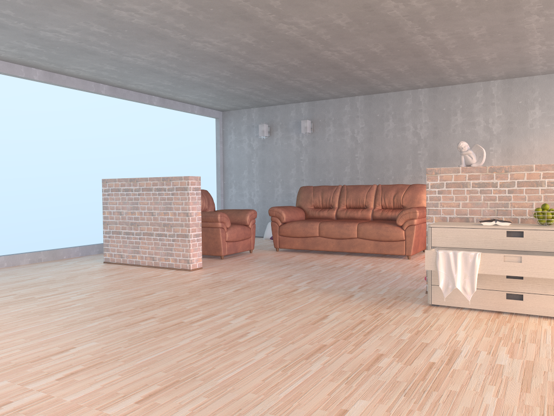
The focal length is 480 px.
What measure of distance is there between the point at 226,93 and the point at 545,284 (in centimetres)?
575

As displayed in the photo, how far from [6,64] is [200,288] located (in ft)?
12.5

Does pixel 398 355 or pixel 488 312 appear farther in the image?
pixel 488 312

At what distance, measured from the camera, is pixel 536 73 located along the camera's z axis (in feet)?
21.9

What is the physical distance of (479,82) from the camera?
7149 millimetres

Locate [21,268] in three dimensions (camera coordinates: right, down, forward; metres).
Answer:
(-3.03, 0.72, 5.69)

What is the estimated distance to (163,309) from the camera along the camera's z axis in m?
3.62

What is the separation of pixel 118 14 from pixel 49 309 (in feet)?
8.51

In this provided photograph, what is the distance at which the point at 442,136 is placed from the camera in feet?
24.4

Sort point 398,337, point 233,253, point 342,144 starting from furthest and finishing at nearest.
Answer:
point 342,144 → point 233,253 → point 398,337

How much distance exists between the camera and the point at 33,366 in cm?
243

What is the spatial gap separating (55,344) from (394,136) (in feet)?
20.6

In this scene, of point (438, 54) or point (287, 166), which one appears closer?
point (438, 54)

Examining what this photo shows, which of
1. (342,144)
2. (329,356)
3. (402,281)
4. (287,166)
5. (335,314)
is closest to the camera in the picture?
(329,356)

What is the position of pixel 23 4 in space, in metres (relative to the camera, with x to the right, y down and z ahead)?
(-2.13, -1.71, 4.03)

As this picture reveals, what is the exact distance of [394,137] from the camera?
783cm

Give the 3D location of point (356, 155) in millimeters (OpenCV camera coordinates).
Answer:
(1348, -888, 8162)

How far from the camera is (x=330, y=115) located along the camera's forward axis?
8.37m

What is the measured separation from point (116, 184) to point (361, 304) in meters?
3.56

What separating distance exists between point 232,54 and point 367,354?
4.09 meters

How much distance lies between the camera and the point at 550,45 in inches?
211

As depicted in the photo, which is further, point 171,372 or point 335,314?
point 335,314

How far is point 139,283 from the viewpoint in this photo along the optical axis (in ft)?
15.3
